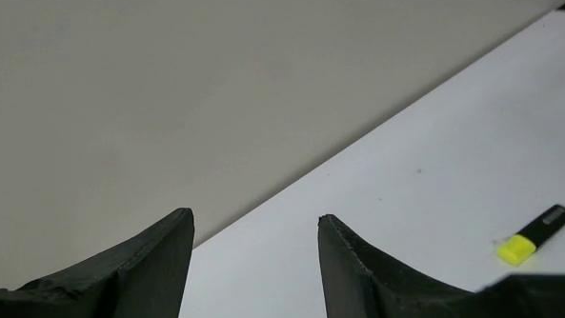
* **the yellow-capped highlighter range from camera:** 435 millimetres
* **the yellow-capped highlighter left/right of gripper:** right
